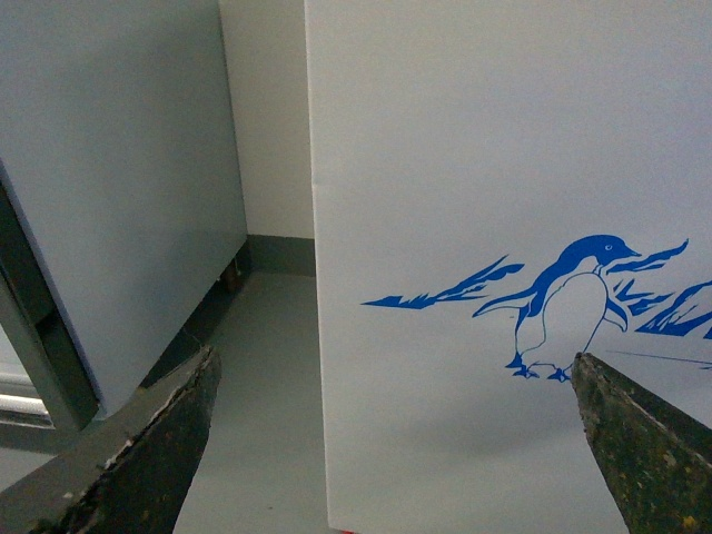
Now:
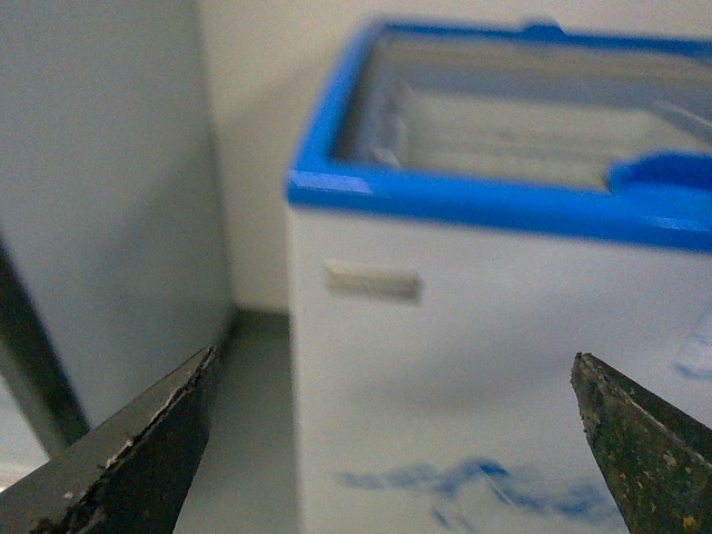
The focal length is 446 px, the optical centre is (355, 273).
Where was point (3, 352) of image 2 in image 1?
[52, 387]
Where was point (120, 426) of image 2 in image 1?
on the gripper
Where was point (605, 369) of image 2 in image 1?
on the gripper
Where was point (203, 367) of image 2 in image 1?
on the gripper
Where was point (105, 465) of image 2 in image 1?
on the gripper
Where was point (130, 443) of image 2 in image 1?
on the gripper
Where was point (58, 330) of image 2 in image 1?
[101, 366]
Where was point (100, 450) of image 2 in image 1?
on the gripper
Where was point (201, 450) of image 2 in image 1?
on the gripper
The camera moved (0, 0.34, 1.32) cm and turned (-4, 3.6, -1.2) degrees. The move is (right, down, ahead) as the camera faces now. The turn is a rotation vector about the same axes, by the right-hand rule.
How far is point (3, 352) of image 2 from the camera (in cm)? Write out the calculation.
Match in image 1: (52, 387)
Lens distortion: small
Without the rotation = (52, 387) rotated by (4, -3.6, 1.2) degrees = (12, 352)
Disparity in x = 12 - 3 = 9 px, too small to triangulate
Estimated depth ~ 49.2 cm
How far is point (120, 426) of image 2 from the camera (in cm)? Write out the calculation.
Match in image 1: it moves with the camera, so can't triangulate
Estimated depth ~ 7.2 cm
